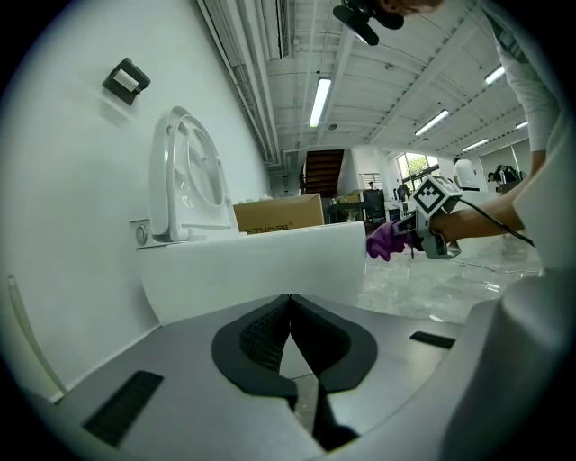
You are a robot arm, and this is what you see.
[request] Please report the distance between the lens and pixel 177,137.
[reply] around 29.2 cm
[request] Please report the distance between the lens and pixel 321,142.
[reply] around 350.5 cm
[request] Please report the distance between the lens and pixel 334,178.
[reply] around 476.9 cm
